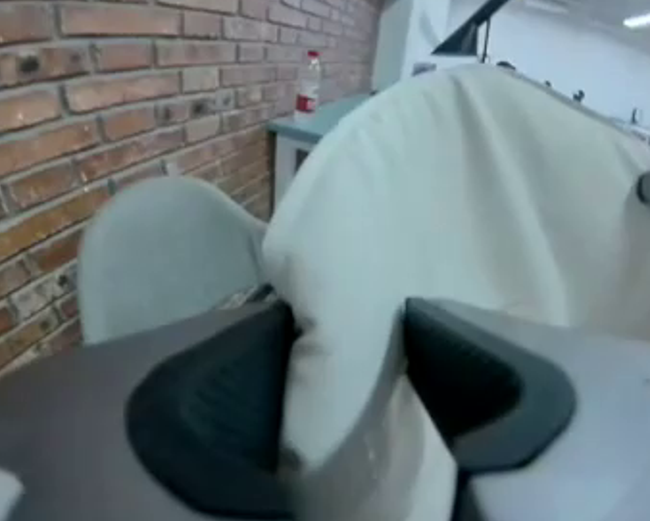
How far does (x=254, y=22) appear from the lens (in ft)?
1.866

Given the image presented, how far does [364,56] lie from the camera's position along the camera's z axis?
137.4 centimetres

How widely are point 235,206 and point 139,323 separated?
26.2 cm

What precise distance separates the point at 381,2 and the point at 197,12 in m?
1.536

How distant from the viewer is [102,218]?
336 millimetres

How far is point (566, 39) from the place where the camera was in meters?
3.298

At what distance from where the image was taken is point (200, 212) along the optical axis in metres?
0.487

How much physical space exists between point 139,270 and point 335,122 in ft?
2.534

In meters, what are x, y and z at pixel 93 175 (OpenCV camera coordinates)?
(-0.412, -0.120, 0.425)

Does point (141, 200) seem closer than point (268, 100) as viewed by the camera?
Yes

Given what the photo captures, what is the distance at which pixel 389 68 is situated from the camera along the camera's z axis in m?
1.588

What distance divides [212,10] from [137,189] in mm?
435

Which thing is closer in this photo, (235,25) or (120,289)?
(120,289)

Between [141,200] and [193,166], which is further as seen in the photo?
[193,166]

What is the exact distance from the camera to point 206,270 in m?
0.537

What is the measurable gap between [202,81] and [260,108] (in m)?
0.256

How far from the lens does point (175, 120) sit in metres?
0.529

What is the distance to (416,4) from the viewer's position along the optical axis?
1356 mm

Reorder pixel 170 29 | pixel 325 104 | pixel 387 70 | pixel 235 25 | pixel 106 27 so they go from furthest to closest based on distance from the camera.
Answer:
pixel 387 70, pixel 325 104, pixel 235 25, pixel 170 29, pixel 106 27

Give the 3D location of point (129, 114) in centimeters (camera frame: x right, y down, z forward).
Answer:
(-36.7, -24.2, 42.9)

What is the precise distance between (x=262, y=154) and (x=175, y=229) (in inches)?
20.59

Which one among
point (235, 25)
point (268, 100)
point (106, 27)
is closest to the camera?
point (106, 27)

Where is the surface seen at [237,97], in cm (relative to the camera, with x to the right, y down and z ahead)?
(-24.0, -41.6, 66.0)
